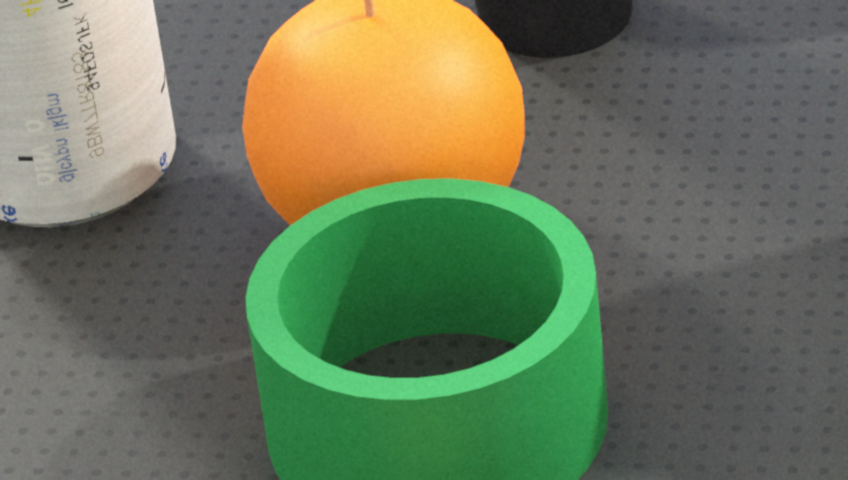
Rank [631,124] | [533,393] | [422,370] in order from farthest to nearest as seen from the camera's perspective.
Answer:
[631,124] → [422,370] → [533,393]

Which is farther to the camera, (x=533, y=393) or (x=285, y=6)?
(x=285, y=6)

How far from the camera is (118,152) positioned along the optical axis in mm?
1119

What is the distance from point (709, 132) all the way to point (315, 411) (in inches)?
7.75

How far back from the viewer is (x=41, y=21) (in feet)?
3.55

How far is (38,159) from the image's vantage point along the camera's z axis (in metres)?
1.11

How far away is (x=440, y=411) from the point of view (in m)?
0.98

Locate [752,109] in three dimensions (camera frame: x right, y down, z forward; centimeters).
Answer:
(9.8, -3.9, 114.7)

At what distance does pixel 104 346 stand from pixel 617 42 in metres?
0.20

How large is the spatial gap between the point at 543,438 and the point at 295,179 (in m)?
0.12

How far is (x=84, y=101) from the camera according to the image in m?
1.10

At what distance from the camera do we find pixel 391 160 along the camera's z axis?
1.06 m

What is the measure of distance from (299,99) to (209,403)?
8.7 centimetres

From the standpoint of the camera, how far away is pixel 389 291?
106.6 cm

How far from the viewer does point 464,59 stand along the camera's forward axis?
106.9cm

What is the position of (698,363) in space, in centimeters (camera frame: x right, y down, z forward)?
(7.5, 3.4, 105.7)

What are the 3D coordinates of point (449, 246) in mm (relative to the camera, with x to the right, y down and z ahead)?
(7, 2, 1058)

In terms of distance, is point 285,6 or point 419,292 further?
point 285,6

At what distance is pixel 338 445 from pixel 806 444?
0.13 meters

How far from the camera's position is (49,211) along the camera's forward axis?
3.685ft

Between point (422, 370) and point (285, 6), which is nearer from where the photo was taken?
point (422, 370)

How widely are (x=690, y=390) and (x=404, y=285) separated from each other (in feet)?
0.28

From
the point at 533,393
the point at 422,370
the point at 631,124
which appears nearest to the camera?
the point at 533,393
